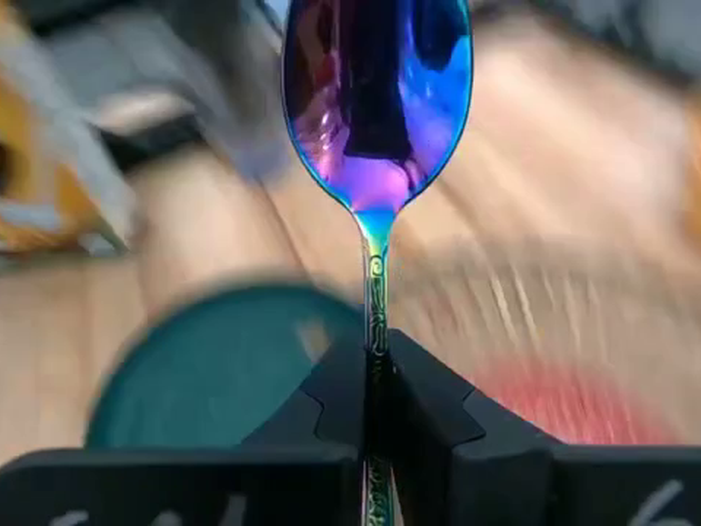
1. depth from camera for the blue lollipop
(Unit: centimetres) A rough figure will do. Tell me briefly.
I can't tell, because I don't see any blue lollipop.
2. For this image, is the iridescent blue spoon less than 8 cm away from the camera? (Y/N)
N
